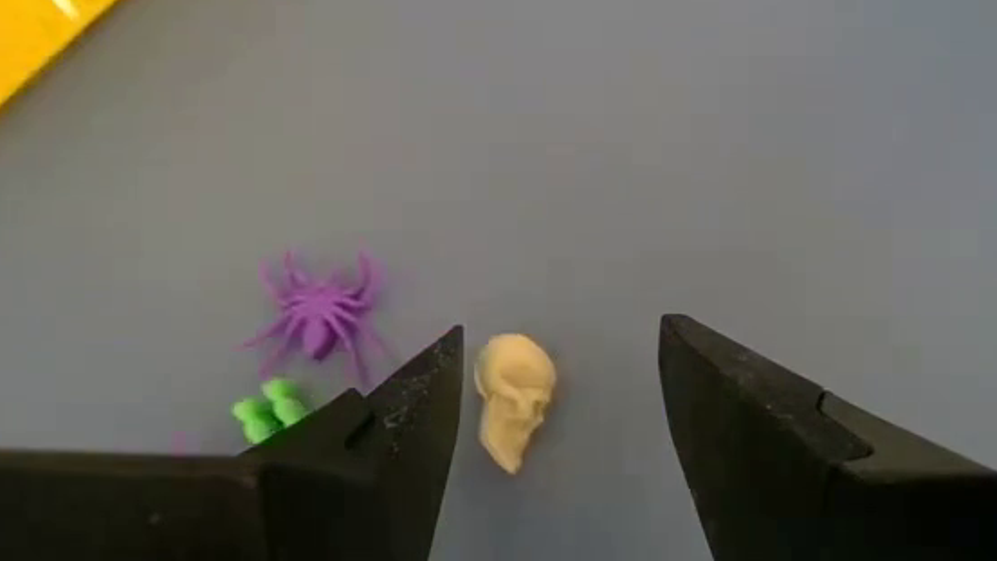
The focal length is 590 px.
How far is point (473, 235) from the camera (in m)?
0.134
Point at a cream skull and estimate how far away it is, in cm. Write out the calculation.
Location: (514, 374)
Opposite edges: (489, 453), (528, 338)
Apparent size = √((528 - 489)² + (453 - 338)²) = 121 px
Physical size ≈ 2.2 cm
Distance = focal length · physical size / apparent size = 590 · 2.2 / 121 = 10.7 cm
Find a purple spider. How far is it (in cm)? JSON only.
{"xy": [327, 307], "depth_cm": 12.4}
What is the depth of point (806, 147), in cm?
14.2
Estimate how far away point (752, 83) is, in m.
0.150
